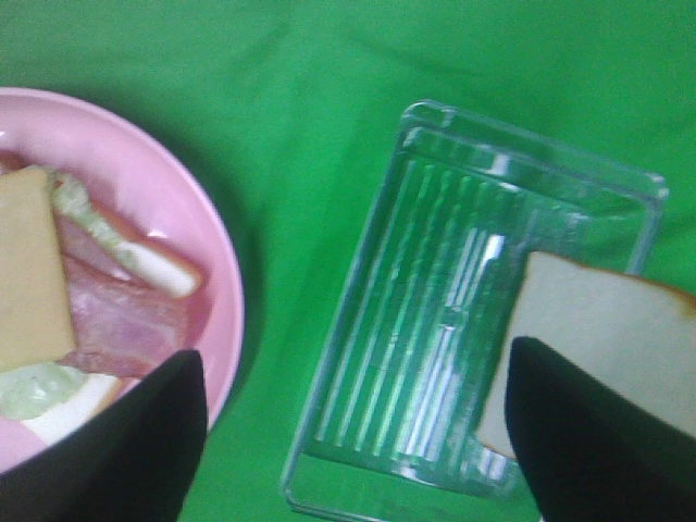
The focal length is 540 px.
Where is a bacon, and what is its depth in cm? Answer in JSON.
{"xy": [128, 325], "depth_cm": 25.4}
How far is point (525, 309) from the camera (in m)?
0.290
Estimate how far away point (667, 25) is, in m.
0.312
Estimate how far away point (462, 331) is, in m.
0.310
